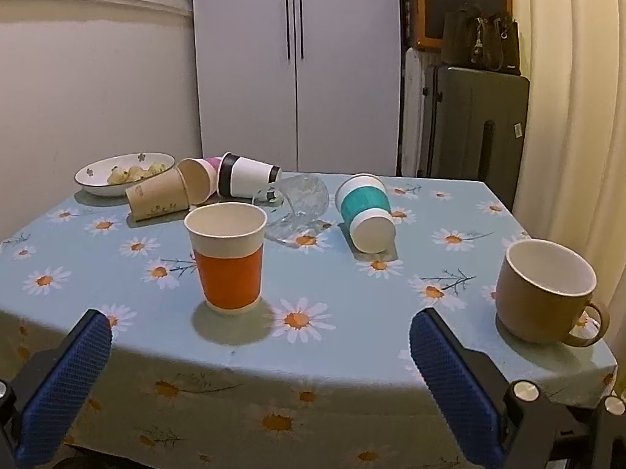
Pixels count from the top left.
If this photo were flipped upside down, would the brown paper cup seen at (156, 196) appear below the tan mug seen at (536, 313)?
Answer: yes
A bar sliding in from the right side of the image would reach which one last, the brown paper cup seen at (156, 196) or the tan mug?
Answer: the brown paper cup
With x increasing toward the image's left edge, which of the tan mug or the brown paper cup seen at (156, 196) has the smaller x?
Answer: the tan mug
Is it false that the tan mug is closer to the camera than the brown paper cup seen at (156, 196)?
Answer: no
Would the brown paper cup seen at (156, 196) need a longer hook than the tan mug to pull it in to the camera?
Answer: yes
